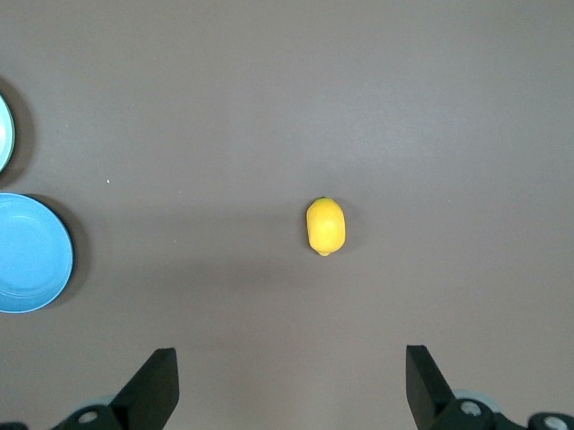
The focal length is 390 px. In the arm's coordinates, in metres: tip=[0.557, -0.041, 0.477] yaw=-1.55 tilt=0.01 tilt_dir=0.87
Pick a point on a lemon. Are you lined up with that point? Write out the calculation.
Lemon: pixel (325, 224)
Spot straight below the gripper: (310, 221)
Offset right in the image ≈ 0.022 m
Offset up in the image ≈ -0.003 m
Image right, in the arm's axes = (cos(yaw), sin(yaw)) = (cos(-1.55), sin(-1.55)) = (0.021, -1.000)
Image up, in the arm's axes = (-sin(yaw), cos(yaw)) = (1.000, 0.021)
Move = offset right × image right + offset up × image up = 0.022 × (0.021, -1.000) + (-0.003) × (1.000, 0.021) = (-0.003, -0.022) m
Goal = tip + move = (0.557, -0.041) + (-0.003, -0.022) = (0.554, -0.063) m
Length of the move = √((-0.003)² + (-0.022)²) = 0.022 m
Lined up (within 0.02 m)? 0.022 ≥ 0.02, so no
